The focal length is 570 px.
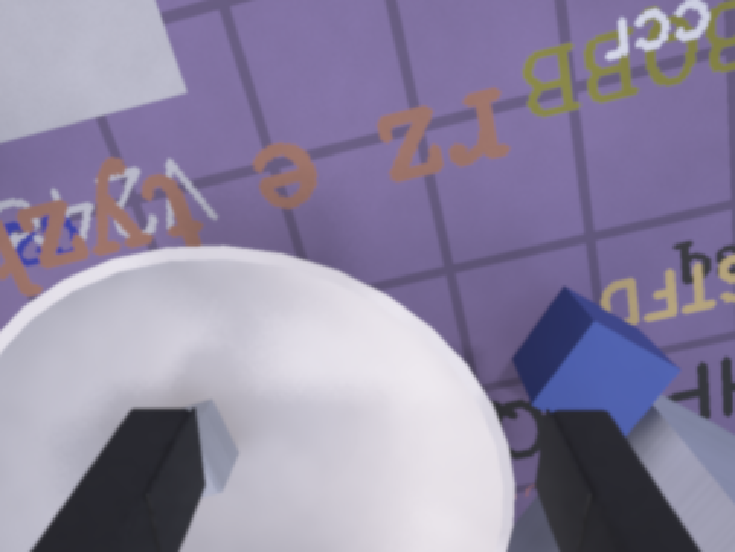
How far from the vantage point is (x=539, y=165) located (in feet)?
0.532

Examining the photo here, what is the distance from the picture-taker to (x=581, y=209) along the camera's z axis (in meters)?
0.165

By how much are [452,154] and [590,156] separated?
1.54 inches

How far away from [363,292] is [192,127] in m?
0.074

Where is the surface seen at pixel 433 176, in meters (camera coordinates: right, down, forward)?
(0.019, -0.028, 0.164)

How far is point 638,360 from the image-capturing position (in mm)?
148

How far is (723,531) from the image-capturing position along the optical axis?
0.122 m

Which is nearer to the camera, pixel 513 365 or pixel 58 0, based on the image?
pixel 58 0

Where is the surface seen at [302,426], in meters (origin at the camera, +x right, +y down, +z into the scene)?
(-0.021, 0.050, 0.187)

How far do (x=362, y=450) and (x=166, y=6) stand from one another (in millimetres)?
142

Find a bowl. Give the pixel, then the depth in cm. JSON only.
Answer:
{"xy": [316, 485], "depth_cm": 19.4}

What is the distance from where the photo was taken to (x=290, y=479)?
19.4 centimetres

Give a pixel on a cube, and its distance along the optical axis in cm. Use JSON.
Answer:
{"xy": [592, 362], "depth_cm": 14.9}

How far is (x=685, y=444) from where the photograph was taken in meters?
0.145

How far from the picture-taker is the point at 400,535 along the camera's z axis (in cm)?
18.3

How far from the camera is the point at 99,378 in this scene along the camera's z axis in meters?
0.172
